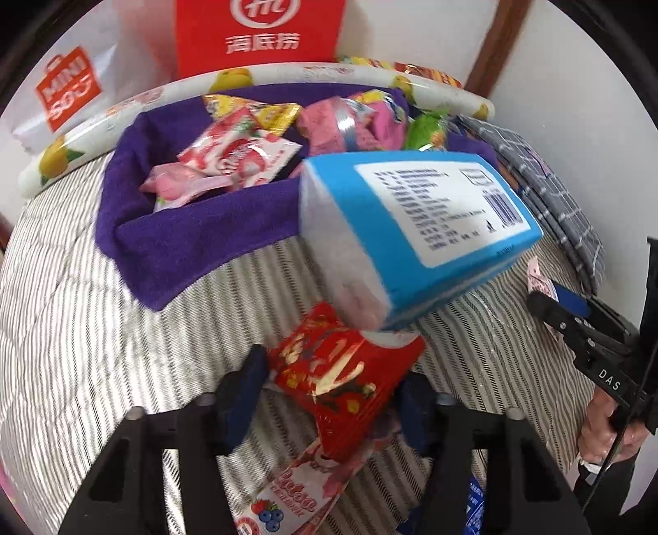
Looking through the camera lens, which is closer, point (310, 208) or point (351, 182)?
point (351, 182)

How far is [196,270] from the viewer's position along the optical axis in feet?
0.45

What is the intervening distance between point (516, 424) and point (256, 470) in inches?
4.39

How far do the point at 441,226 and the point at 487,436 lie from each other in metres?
0.09

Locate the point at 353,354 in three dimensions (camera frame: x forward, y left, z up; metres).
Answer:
(0.099, -0.012, -0.027)

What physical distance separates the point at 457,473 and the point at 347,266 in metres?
0.09

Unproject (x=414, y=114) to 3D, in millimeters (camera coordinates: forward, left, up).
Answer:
(263, -119, 227)

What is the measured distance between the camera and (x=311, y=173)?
114 mm

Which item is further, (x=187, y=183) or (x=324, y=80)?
(x=324, y=80)

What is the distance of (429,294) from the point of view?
96 mm

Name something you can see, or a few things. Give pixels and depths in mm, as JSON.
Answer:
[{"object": "red snack packet", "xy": [343, 378], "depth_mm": 93}, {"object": "blue tissue pack", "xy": [415, 230], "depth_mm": 101}]

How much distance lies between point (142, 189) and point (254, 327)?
0.13 m

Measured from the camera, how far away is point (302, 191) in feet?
0.44

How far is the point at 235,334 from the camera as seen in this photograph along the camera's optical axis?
0.419 feet

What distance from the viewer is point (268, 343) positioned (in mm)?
128

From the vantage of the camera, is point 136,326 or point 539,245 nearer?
point 136,326

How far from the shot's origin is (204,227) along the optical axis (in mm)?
124

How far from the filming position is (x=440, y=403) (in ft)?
0.24
